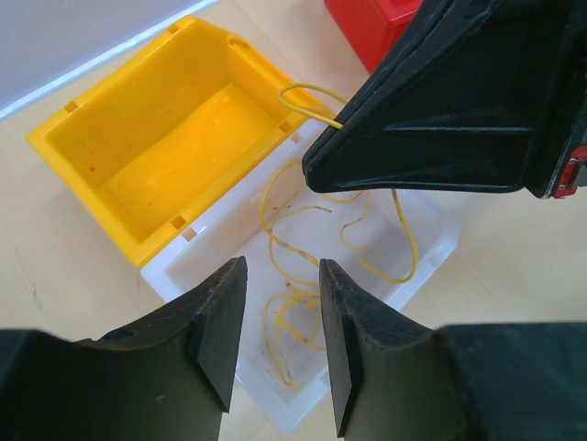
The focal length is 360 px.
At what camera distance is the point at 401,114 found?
126 millimetres

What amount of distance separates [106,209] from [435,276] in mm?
237

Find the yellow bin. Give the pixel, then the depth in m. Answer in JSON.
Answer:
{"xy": [166, 148], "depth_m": 0.305}

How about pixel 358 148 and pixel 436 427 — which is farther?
pixel 358 148

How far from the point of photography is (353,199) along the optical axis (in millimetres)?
297

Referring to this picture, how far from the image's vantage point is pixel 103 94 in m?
0.24

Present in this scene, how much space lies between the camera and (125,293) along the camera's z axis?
0.27 meters

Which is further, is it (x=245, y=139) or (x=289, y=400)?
(x=245, y=139)

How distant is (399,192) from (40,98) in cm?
32.8

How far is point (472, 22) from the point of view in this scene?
0.10 m

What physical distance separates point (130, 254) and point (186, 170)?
0.12m

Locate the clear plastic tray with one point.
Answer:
(431, 266)

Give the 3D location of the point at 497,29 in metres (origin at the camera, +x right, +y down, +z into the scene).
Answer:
(0.061, -0.059, 0.108)

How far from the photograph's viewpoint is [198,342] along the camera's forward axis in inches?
3.13

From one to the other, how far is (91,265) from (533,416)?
0.31 m

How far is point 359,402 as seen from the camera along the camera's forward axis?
6.0cm

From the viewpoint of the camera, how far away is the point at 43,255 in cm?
28.3

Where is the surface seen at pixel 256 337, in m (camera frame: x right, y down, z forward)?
(-0.029, 0.082, 0.262)

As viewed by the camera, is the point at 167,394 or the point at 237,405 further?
the point at 237,405
